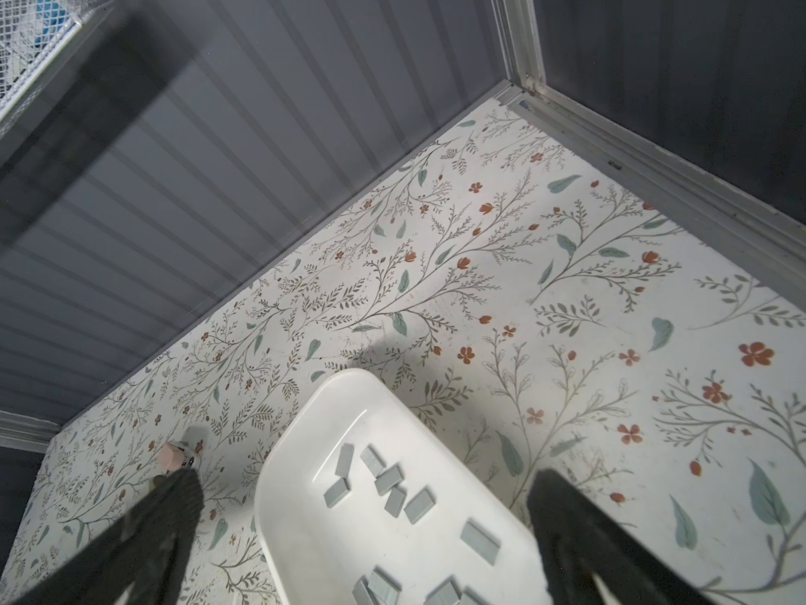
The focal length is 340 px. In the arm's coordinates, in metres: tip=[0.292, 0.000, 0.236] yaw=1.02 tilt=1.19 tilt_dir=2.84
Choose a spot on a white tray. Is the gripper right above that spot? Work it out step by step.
White tray: at (325, 547)
Spot straight below the gripper: (520, 539)
Offset right in the picture: about -0.172 m
Offset up in the picture: about 0.000 m
Picture right, in the arm's axes = (cos(yaw), sin(yaw)) = (cos(1.02), sin(1.02)) = (0.523, 0.852)
Picture up, in the arm's axes = (-sin(yaw), cos(yaw)) = (-0.852, 0.523)
Move = offset right * picture right + offset up * picture up = -0.172 * (0.523, 0.852) + 0.000 * (-0.852, 0.523) = (-0.090, -0.147) m
Target = tip + move = (0.292, 0.000) + (-0.090, -0.147) = (0.202, -0.147) m
Length of the move = sqrt((-0.090)^2 + (-0.147)^2) = 0.172 m
Lined up (within 0.02 m)? 0.172 >= 0.02, so no
